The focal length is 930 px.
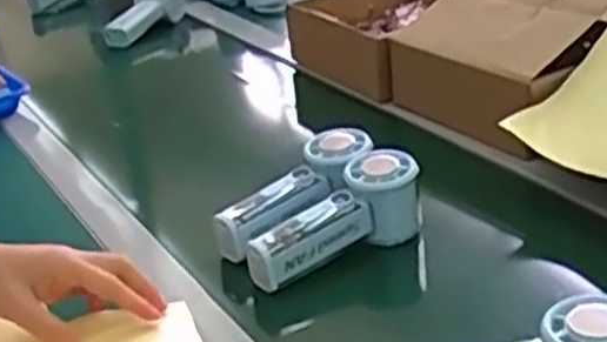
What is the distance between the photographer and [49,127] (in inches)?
42.75

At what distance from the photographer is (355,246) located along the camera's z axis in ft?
2.375

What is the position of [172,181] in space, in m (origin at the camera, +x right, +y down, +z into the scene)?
(-0.233, 0.019, 1.639)

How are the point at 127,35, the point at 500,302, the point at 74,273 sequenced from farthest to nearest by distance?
the point at 127,35, the point at 500,302, the point at 74,273

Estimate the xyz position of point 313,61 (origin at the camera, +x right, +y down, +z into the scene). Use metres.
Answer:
(0.011, -0.127, 1.085)

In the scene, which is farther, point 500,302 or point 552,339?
point 500,302

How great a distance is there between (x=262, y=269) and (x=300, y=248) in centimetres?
3.2

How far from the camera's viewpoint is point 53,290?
0.633 meters

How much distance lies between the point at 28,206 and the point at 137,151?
2.054ft

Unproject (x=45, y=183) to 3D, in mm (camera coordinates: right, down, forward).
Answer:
(-276, 14, 980)

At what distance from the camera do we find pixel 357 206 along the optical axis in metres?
0.721

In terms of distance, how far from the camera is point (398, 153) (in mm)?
737

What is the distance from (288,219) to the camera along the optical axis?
71.7 cm

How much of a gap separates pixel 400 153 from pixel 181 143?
0.884 meters

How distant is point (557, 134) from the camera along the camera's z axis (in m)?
0.740

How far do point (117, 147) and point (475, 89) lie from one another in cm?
88.3

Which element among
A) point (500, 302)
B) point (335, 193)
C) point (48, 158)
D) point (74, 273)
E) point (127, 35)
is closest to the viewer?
point (74, 273)

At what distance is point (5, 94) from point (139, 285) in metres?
0.461

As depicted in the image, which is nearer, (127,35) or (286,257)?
(286,257)

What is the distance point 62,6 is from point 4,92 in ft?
1.661

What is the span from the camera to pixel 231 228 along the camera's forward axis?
72.1 cm

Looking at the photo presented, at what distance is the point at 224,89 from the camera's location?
4.907 feet

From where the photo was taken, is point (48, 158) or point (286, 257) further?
point (48, 158)
